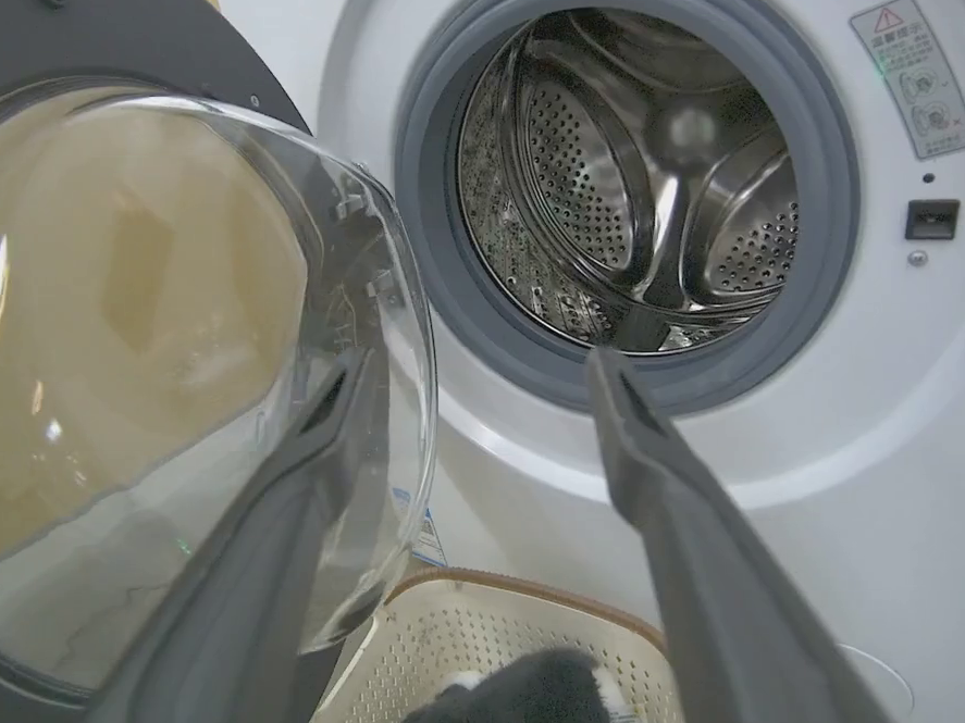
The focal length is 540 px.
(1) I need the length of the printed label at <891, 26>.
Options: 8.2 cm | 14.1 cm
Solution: 8.2 cm
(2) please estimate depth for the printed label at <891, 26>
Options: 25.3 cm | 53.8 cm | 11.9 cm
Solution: 25.3 cm
